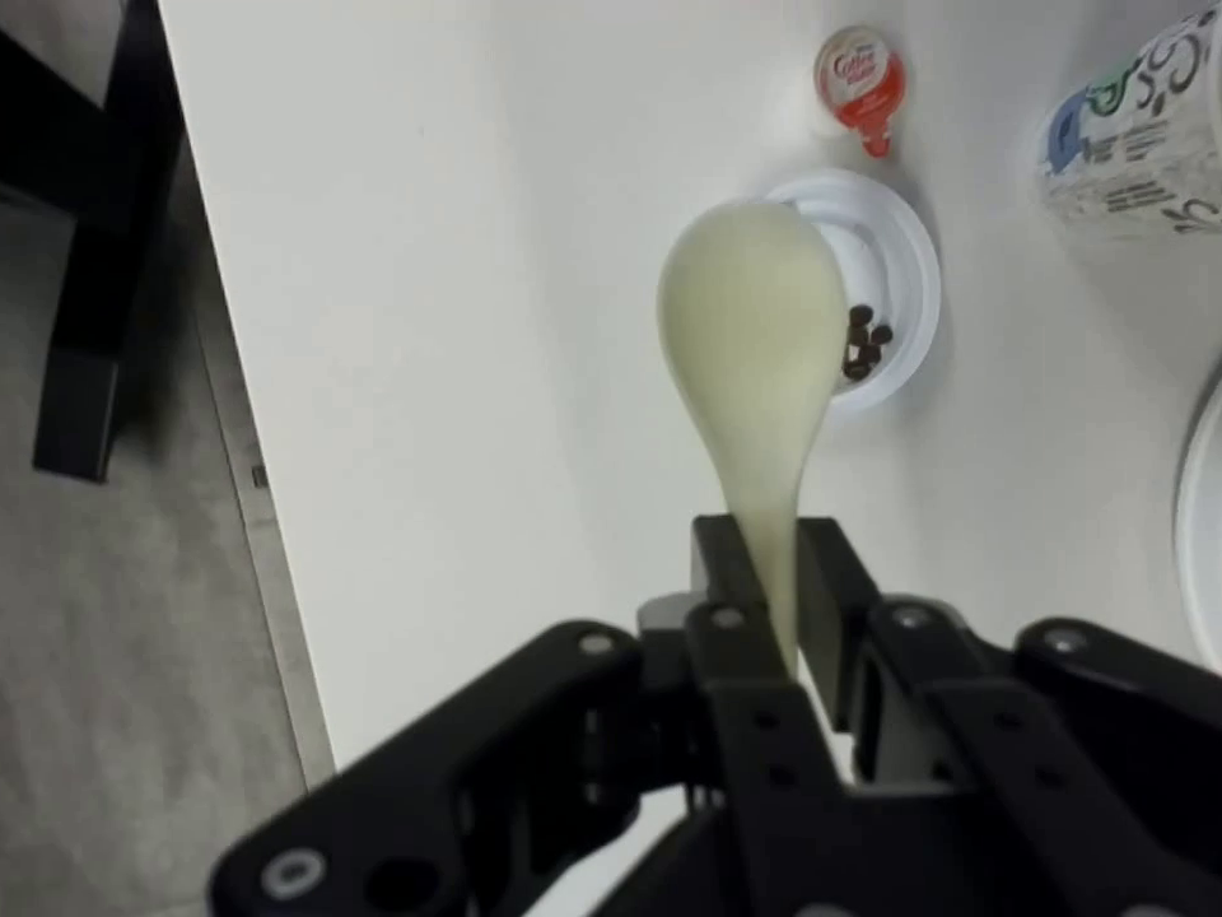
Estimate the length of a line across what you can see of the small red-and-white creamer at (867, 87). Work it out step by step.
Physical size: about 3.2 cm
Endpoints: (834, 117), (899, 59)
Size in the image = sqrt((899 - 834)^2 + (117 - 59)^2) = 87 px
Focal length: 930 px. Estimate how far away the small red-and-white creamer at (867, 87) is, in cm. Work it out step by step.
Distance from the camera = focal length * physical size / size in the image = 930 * 3.2 / 87 = 34.2 cm
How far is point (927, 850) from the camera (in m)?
0.09
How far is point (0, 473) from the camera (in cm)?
112.2
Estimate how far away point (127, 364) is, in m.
1.03
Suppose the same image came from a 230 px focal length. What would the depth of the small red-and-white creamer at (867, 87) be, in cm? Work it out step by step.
Distance from the camera = focal length * physical size / size in the image = 230 * 3.2 / 87 = 8.5 cm
